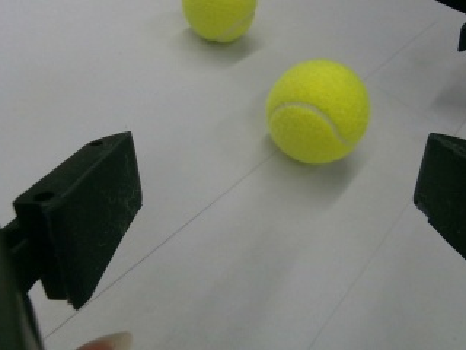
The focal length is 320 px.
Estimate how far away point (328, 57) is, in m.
0.310
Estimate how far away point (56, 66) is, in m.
0.242
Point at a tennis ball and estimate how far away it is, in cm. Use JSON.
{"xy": [318, 98], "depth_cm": 17.6}
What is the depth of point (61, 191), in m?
0.064
